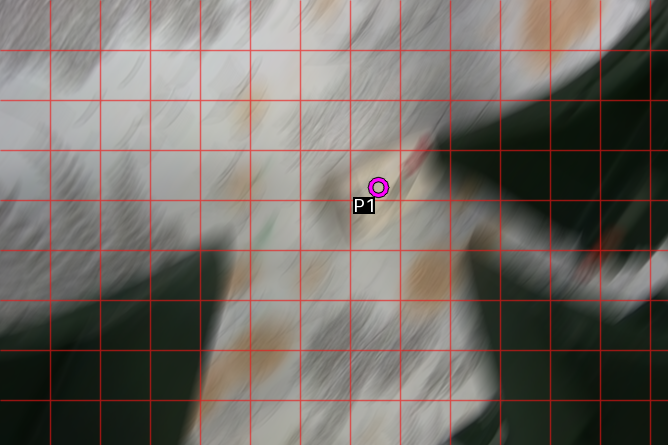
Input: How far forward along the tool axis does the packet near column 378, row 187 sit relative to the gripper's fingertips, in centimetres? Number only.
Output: 5.5
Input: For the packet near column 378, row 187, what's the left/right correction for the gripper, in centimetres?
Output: 1.5 right
